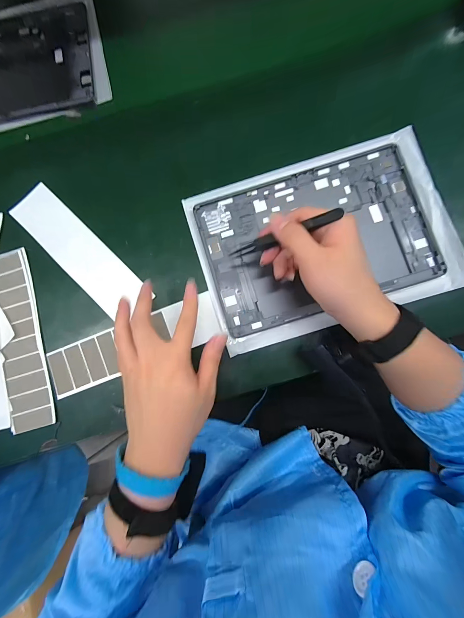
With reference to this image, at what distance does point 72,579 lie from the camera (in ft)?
0.754

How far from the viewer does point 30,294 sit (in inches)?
12.91

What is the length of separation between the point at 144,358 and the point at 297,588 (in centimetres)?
19.6

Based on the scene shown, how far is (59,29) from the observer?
0.376 metres

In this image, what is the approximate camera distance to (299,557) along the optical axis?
193mm

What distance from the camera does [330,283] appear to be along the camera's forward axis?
0.767ft

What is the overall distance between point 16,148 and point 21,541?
67.3 cm

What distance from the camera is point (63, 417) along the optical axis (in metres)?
0.314

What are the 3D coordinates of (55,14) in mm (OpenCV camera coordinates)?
(-254, -423, 378)

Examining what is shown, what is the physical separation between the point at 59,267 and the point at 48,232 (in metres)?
0.052

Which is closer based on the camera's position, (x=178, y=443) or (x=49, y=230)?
(x=178, y=443)

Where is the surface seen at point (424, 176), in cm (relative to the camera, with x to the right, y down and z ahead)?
(22.5, -15.5, 32.5)

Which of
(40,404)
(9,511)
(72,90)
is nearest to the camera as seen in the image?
(40,404)

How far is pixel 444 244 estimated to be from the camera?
1.047ft

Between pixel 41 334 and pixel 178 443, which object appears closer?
pixel 178 443

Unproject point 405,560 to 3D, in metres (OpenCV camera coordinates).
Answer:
(0.118, 0.171, 0.188)

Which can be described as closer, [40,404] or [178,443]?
[178,443]

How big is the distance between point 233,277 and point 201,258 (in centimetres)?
4.5

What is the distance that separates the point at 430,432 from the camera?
27.2cm

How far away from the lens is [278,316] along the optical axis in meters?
0.317

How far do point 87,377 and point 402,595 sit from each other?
33.0 cm

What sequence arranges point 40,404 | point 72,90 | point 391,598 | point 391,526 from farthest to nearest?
point 72,90, point 40,404, point 391,526, point 391,598

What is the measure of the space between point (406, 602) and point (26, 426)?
0.384 m
